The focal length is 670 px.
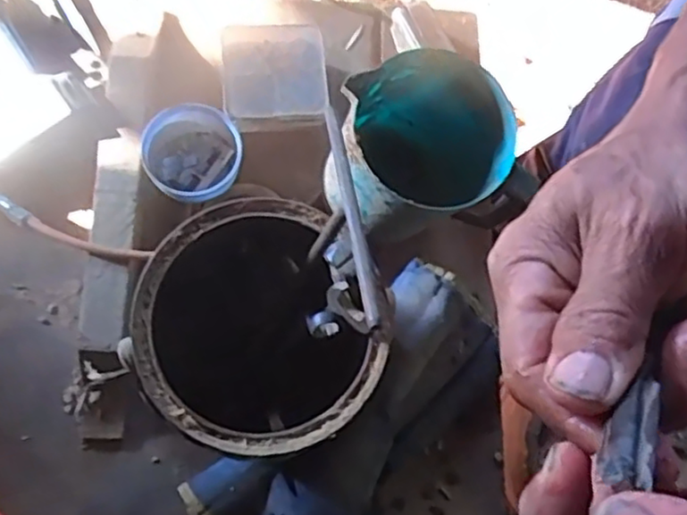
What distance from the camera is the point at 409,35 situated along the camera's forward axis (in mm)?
737

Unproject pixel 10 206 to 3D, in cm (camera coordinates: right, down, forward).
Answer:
(-32.5, -5.0, 66.0)

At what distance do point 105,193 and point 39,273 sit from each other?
11.7 cm

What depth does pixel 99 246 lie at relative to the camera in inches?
25.64

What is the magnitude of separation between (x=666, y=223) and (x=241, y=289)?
1.792 feet

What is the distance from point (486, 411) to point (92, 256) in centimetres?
42.8

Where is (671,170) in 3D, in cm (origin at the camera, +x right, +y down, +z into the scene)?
(10.1, -2.7, 20.6)

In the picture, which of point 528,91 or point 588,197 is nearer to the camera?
point 588,197

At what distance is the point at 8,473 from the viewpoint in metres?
0.65

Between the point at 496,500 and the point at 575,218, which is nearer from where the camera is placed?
the point at 575,218

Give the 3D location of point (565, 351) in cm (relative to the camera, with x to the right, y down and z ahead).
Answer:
(6.2, 2.6, 19.0)

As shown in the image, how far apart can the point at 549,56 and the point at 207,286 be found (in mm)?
833

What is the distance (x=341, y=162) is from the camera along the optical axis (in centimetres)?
47.4

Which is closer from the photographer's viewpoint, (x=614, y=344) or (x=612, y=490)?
(x=612, y=490)

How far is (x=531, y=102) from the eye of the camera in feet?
3.97

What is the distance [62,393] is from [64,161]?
238 mm

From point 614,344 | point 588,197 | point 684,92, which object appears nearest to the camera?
point 614,344

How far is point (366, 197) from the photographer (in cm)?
56.4

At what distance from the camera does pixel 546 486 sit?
0.628ft

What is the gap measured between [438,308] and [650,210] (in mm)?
484

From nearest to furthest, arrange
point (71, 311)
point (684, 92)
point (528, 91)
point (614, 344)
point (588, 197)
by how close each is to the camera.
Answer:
point (614, 344)
point (588, 197)
point (684, 92)
point (71, 311)
point (528, 91)

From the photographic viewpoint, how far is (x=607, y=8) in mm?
1225

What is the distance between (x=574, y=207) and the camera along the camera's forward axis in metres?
0.21
